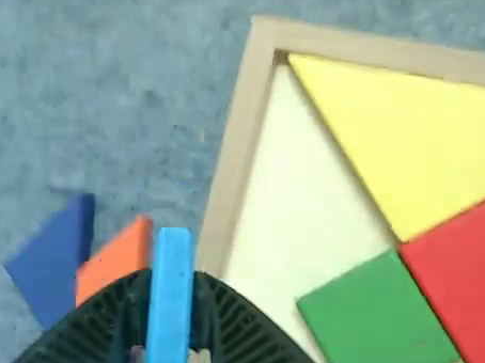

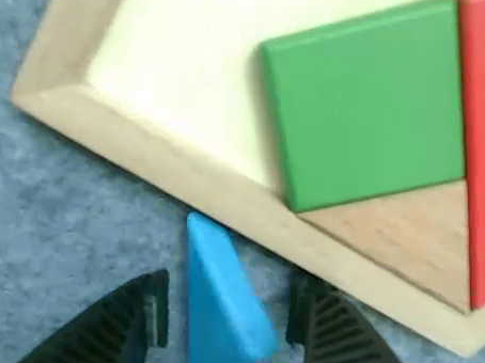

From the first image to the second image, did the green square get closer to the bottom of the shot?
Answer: No
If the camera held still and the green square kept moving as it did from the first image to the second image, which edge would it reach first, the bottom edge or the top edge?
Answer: The top edge
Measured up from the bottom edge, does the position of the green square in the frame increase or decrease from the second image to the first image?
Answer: Decrease
